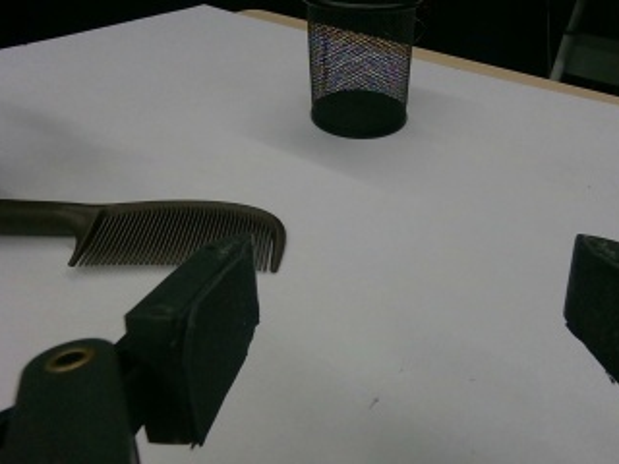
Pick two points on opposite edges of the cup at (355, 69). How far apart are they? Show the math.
Actual size ≈ 7.5 cm
Opposite edges: (310, 69), (409, 69)
Size in the image = 409 - 310 = 99 px
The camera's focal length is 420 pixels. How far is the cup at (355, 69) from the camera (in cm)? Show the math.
Distance from the camera = focal length · actual size / size in the image = 420 · 7.5 / 99 = 31.8 cm
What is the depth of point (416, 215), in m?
0.269
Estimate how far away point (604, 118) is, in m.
0.387
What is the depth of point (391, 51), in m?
0.301
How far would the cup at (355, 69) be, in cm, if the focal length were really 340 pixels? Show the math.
Distance from the camera = focal length · actual size / size in the image = 340 · 7.5 / 99 = 25.8 cm
